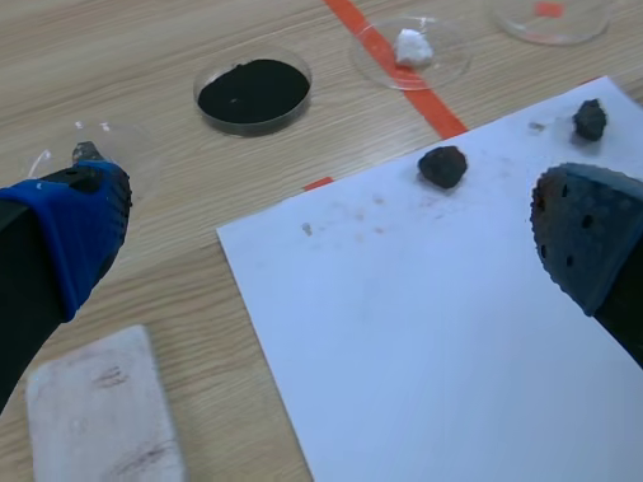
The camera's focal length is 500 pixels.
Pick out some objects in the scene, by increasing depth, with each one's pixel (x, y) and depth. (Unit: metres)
- dark rock: [444, 167], 0.306 m
- dark rock: [590, 121], 0.317 m
- dark rock: [87, 150], 0.329 m
- petri dish: [131, 148], 0.358 m
- black powder: [256, 92], 0.379 m
- white rock: [412, 48], 0.380 m
- petri dish: [249, 90], 0.381 m
- petri dish: [451, 59], 0.389 m

